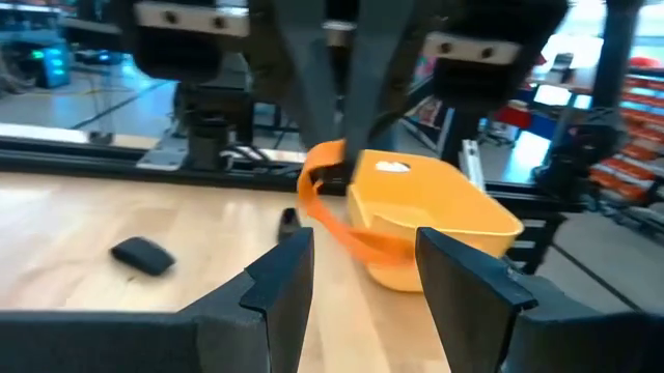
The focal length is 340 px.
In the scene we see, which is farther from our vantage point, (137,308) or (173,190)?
(173,190)

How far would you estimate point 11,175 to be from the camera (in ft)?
1.292

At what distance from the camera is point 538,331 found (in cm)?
5.2

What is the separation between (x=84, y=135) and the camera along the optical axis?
0.523 metres

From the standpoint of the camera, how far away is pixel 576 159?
1.820 ft

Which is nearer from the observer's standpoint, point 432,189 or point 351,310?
point 351,310

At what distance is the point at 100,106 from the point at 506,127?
4550mm

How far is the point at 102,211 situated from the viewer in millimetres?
359

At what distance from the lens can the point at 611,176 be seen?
2.813 metres

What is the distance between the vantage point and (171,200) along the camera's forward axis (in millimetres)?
406

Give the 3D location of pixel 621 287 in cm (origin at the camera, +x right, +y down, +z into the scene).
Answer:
(159.3, 54.3, 184.4)

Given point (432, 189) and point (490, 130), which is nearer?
point (432, 189)

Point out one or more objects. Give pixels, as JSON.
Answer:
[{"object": "orange rubber band", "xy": [312, 198]}]

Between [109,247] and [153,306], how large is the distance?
9.4cm

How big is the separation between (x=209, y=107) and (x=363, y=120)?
366mm

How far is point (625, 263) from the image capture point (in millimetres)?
2102

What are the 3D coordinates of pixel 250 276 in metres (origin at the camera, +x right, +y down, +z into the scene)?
(-0.018, 0.019, 0.072)

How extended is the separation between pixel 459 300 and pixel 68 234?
0.369 meters
